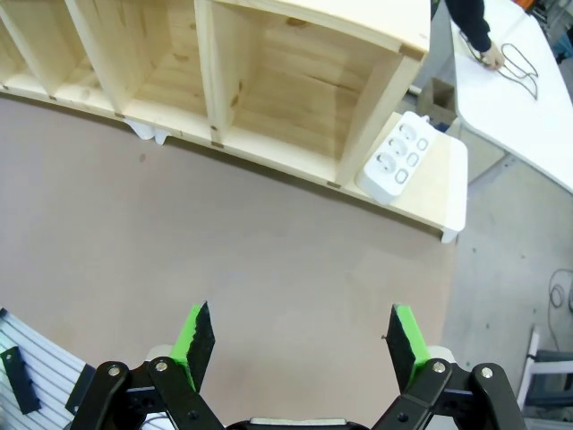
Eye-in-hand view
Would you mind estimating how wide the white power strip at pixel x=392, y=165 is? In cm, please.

7.1

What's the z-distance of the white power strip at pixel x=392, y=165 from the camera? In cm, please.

48.8

